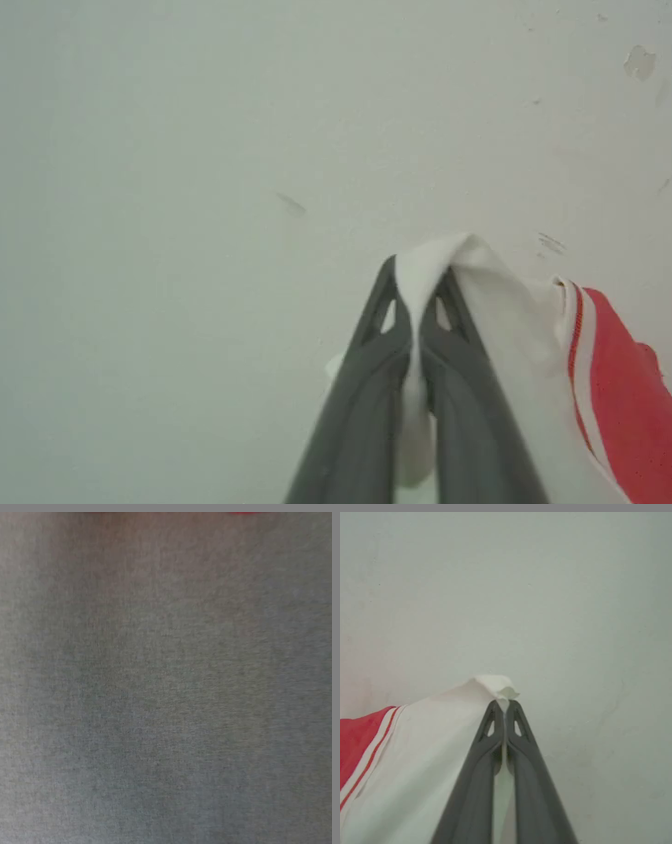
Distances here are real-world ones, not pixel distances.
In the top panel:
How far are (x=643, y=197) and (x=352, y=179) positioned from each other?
154mm

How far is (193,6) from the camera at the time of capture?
0.221 m

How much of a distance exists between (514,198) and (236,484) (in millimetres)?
187

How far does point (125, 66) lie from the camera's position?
21.8 centimetres

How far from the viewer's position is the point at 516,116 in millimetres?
238

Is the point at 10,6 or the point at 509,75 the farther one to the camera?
the point at 509,75

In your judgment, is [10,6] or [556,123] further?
[556,123]

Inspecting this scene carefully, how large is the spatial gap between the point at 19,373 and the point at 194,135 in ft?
0.398

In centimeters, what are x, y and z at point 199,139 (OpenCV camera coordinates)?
(-6.0, -5.0, 22.7)

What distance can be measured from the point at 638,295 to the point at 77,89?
278 millimetres

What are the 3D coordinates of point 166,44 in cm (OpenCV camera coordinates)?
(-7.4, -9.1, 22.2)

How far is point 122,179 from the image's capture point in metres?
0.223

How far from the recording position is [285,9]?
232 millimetres

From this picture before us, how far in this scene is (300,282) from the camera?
237 millimetres

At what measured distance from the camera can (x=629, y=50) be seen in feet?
0.771

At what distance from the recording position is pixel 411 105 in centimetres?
23.7

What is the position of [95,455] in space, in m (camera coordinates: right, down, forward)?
(-0.102, 0.087, 0.241)

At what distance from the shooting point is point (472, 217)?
0.778 ft

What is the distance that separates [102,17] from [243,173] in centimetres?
8.6

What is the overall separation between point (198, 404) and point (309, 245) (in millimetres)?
85

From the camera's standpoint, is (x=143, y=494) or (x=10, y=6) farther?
(x=143, y=494)
